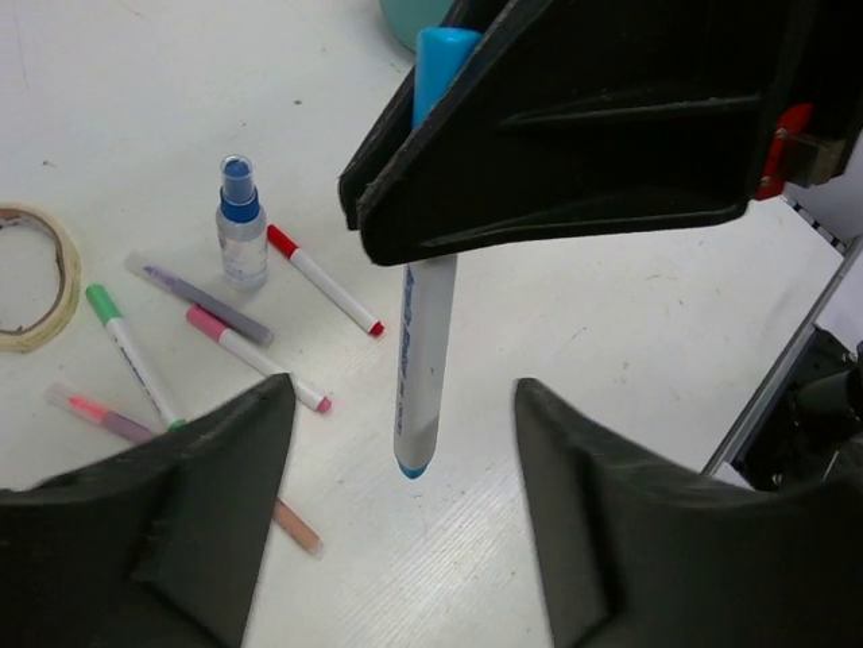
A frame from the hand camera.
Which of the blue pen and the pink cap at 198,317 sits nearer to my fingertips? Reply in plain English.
It's the blue pen that's closer.
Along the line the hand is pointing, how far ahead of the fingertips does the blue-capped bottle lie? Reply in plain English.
Around 17 centimeters to go.
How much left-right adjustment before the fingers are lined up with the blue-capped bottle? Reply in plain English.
11 centimeters left, approximately.
